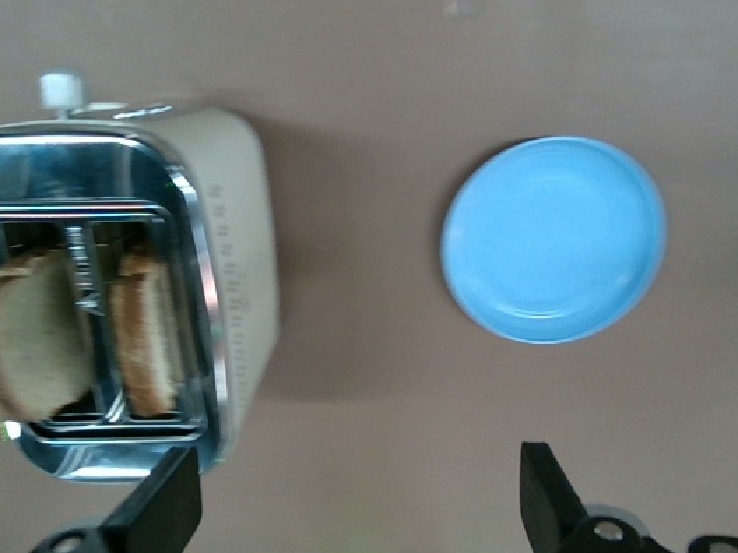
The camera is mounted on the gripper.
Give me the range from the camera to the slice @ (25, 356). -> 31.7 centimetres
Does the blue plate measure less than 30 centimetres from side to side? -> yep
Which is more close to camera, the toaster or the blue plate? -> the toaster
